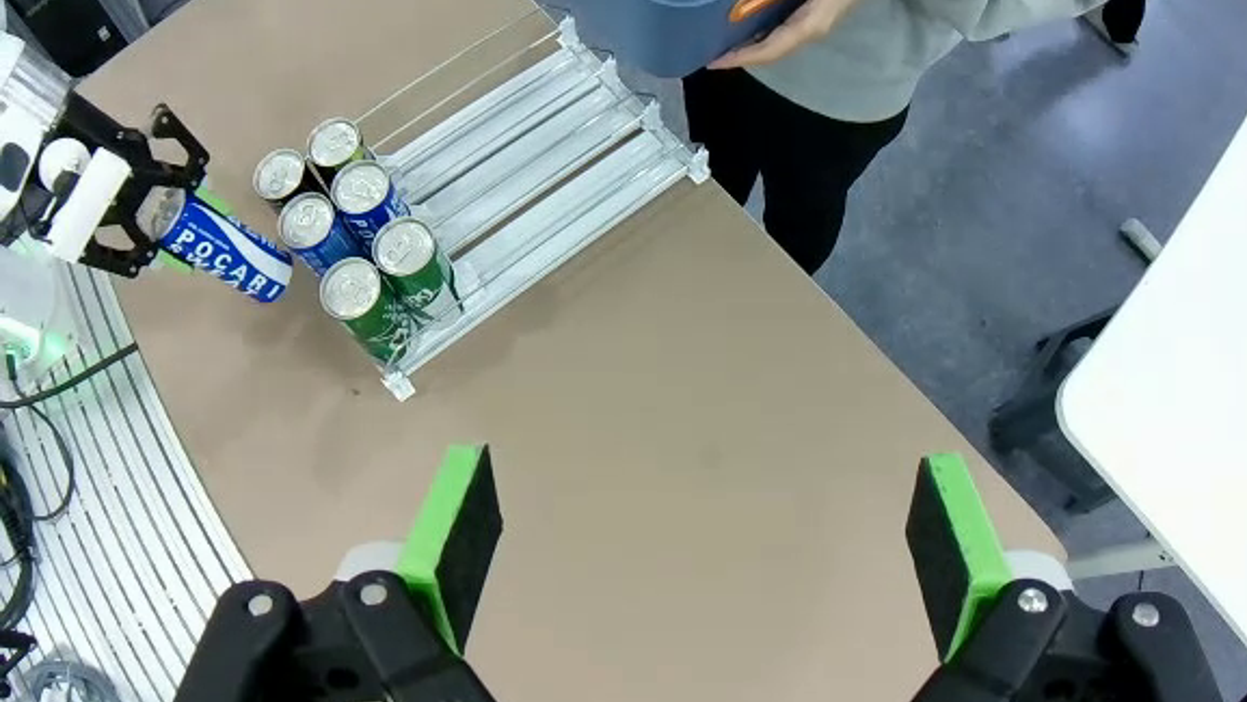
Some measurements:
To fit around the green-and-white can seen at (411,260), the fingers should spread 0.049 metres.
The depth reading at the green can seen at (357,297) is 0.570 metres.
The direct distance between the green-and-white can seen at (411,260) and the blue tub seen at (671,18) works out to 0.280 metres.
